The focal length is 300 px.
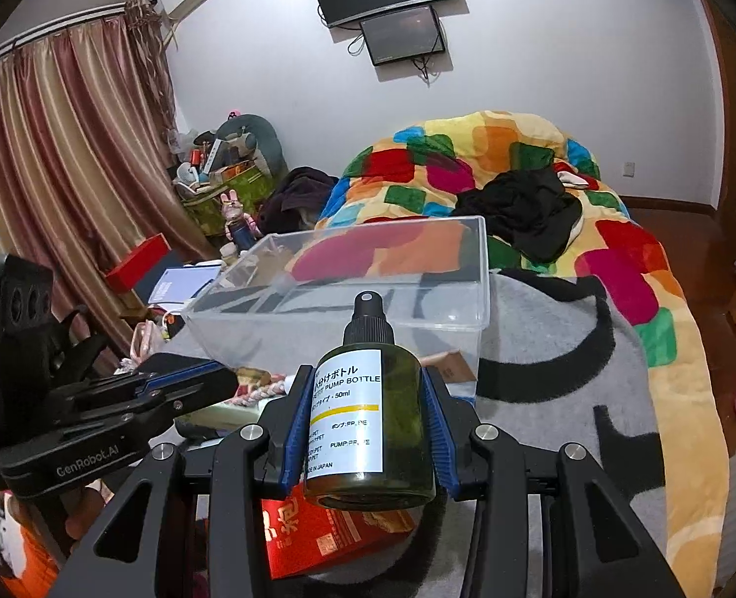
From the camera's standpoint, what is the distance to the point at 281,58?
53.70 inches

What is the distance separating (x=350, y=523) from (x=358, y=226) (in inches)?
10.79

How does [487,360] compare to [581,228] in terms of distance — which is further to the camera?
[581,228]

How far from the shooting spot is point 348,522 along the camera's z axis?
126 mm

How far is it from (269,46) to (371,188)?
1483 millimetres

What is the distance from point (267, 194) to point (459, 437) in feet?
6.415

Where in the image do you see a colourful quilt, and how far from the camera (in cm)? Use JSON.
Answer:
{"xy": [470, 160], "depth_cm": 77.9}

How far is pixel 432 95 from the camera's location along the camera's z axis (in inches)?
54.09

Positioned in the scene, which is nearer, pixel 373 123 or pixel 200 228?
pixel 373 123

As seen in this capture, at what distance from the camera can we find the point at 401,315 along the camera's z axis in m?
0.297

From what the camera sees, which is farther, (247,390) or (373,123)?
(373,123)

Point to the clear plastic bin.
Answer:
[480, 269]

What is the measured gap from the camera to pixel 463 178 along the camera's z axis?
777mm

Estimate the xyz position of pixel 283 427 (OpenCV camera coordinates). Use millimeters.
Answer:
(-24, 37, 80)

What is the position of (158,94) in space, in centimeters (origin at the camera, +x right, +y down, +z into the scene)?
(-149.2, -146.7, 140.9)

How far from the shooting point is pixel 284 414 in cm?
8.6

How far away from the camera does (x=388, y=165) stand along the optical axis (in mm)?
816

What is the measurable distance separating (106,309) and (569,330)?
201.4 centimetres

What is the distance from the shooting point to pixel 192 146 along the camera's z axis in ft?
5.635

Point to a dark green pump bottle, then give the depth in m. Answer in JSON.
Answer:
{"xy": [362, 416], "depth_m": 0.083}
